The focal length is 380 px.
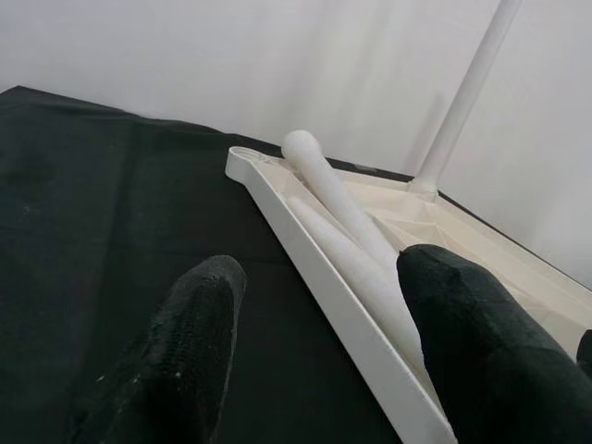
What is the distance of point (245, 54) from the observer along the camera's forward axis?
670 millimetres

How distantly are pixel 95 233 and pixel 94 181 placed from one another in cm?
10.1

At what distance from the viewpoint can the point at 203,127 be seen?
675mm

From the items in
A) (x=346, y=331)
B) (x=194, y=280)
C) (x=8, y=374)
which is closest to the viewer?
(x=194, y=280)

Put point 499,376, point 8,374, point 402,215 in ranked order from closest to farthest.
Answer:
point 499,376, point 8,374, point 402,215

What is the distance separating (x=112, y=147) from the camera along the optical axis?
47.3 centimetres

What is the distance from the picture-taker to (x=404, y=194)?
57.4 cm

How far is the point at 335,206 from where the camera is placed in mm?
392

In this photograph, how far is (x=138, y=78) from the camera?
0.640 meters

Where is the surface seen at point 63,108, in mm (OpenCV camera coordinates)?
(-343, -162, 542)

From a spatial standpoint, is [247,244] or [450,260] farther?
[247,244]

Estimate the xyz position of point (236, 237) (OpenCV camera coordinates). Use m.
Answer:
(-0.061, 0.016, 0.361)

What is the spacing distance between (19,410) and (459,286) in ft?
0.669

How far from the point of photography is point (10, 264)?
25.1 centimetres

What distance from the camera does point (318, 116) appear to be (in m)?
0.774

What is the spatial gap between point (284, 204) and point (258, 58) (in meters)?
0.440

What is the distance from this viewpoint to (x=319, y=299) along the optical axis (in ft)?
0.916

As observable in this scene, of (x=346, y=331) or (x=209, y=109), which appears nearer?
(x=346, y=331)

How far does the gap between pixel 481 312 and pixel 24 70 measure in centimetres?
75.2

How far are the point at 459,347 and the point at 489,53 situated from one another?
566mm

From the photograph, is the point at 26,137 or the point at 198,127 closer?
the point at 26,137

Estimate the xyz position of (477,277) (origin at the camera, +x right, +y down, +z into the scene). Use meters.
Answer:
(0.035, 0.011, 0.074)

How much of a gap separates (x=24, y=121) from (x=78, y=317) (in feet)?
1.187
